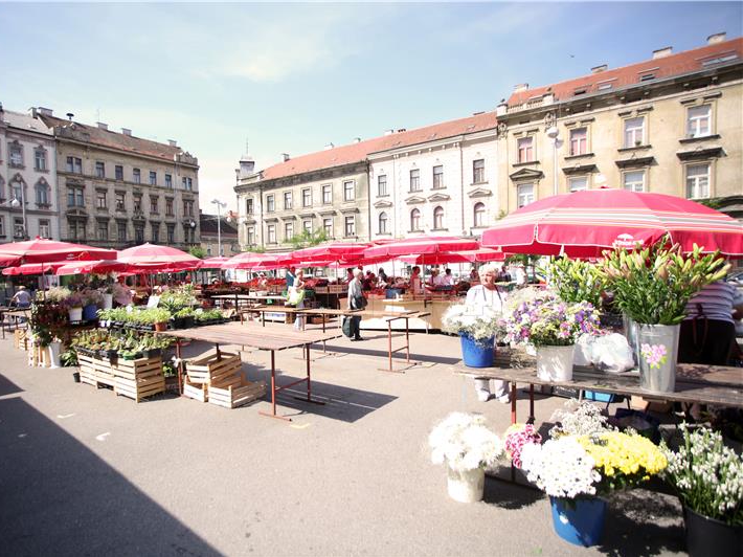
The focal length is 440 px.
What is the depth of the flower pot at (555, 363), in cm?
339.6
